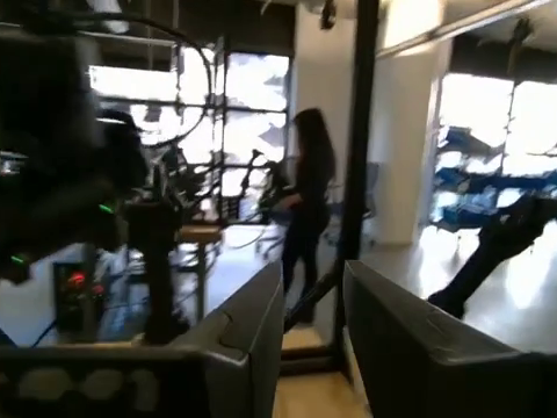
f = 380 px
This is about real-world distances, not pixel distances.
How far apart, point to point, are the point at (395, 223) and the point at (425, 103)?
Estimated: 1622 millimeters.
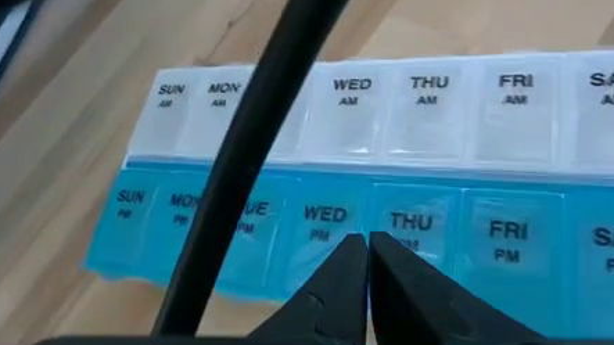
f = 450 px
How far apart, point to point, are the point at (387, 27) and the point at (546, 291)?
Estimated: 141 millimeters.
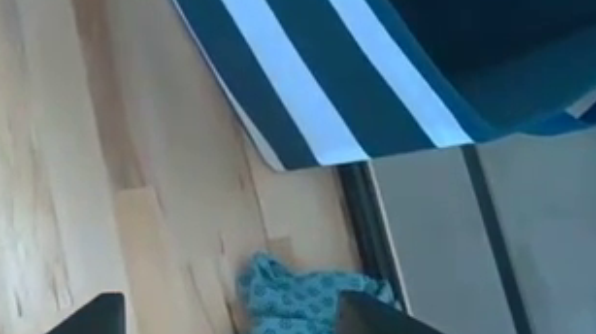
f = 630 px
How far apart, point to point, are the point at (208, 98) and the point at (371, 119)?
Estimated: 198 millimeters.
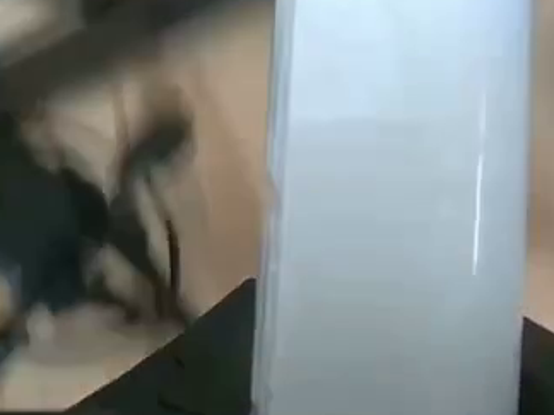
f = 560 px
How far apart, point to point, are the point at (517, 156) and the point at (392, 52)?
Estimated: 20 millimeters.
